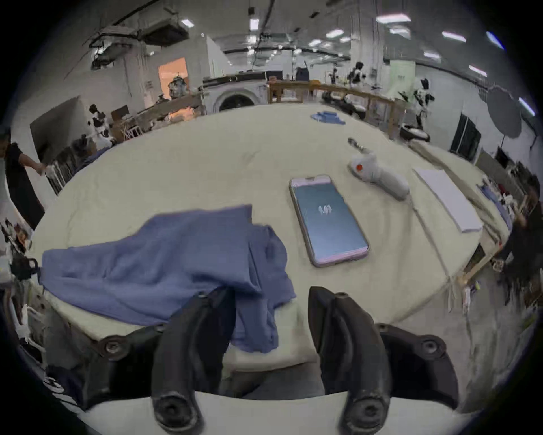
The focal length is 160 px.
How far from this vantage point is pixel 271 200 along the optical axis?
24.5 centimetres

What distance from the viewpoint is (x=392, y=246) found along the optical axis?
0.560ft

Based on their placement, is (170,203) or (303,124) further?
(303,124)

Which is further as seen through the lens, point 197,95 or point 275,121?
point 197,95

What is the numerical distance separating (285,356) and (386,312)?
0.368 feet

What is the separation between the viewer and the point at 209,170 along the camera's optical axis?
12.68 inches

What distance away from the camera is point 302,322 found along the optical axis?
0.433ft

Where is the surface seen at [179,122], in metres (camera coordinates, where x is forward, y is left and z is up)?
(0.833, 0.609, 0.630)

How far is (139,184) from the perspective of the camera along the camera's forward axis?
314 mm

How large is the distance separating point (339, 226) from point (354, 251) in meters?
0.038

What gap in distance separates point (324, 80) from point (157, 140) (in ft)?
25.267

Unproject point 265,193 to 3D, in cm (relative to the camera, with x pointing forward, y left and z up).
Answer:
(25.6, 0.9, 3.9)

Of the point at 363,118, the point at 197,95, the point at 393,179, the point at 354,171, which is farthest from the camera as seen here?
the point at 363,118

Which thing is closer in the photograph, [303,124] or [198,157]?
[198,157]

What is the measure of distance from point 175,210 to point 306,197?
0.711 ft

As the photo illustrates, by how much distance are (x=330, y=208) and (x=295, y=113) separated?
672mm

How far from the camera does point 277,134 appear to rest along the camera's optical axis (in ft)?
1.474

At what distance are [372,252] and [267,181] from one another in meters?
0.200

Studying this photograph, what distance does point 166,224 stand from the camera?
0.203 m

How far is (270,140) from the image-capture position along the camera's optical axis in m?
0.412

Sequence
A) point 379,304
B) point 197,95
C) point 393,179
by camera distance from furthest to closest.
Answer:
point 197,95 → point 393,179 → point 379,304

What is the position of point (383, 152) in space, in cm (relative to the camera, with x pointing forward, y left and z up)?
(37.2, -32.9, 19.1)

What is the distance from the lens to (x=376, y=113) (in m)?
3.652
